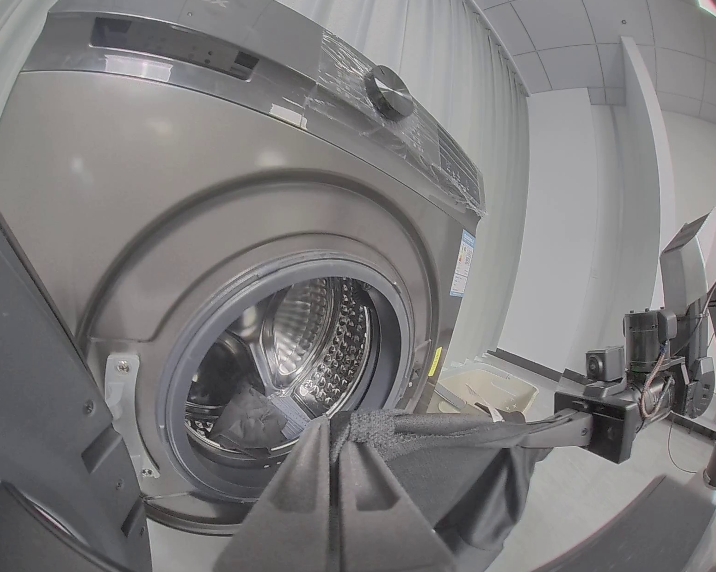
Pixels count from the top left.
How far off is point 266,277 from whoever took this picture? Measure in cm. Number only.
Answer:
17.7
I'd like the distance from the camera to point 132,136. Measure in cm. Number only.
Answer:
8.9
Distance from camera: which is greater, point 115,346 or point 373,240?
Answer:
point 373,240
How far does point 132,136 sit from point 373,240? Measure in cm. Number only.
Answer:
22.4
